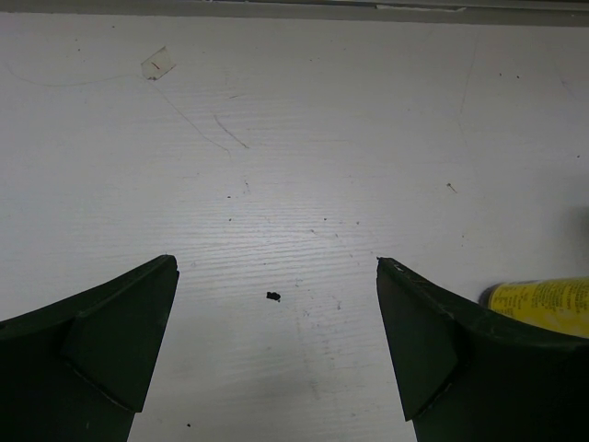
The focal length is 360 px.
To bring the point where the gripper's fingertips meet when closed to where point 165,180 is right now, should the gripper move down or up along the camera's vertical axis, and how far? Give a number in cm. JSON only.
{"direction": "up", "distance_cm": 5.1}

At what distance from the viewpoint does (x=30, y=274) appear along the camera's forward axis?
24.8 centimetres

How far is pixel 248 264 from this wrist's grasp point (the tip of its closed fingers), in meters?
0.12

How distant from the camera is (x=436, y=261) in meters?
0.29

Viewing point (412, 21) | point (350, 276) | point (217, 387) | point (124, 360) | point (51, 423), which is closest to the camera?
point (51, 423)

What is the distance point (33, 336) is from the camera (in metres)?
0.07

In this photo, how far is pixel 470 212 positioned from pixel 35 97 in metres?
0.36

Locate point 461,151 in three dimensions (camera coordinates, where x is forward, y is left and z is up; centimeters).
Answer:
(31.5, -15.3, 6.4)

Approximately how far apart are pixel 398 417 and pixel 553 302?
0.13 meters

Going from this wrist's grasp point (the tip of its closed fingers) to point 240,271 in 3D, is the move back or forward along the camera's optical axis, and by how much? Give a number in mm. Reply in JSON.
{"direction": "forward", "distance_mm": 117}

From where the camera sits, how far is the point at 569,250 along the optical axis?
304 mm

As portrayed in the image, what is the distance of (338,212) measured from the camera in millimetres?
287

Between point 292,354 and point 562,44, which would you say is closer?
point 292,354

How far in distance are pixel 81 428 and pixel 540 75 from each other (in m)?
0.44

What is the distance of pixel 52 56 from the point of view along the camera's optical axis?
11.49 inches

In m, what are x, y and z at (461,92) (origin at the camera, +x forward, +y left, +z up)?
(0.332, -0.161, 0.122)

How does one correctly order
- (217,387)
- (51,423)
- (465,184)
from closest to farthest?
(51,423) < (217,387) < (465,184)

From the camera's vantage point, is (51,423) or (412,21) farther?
(412,21)

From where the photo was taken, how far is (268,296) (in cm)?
26.4

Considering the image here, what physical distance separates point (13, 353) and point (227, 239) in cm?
20.8

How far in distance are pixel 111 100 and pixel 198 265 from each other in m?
0.15

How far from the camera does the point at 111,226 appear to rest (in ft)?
0.86

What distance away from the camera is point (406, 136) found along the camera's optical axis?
0.31 metres

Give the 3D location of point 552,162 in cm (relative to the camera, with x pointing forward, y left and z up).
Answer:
(32.4, -24.1, 5.6)

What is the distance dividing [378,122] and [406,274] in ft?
0.73

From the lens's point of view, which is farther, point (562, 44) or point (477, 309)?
point (562, 44)

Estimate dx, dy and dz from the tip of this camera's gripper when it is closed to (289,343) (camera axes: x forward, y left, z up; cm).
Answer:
(10.8, -0.7, -6.8)
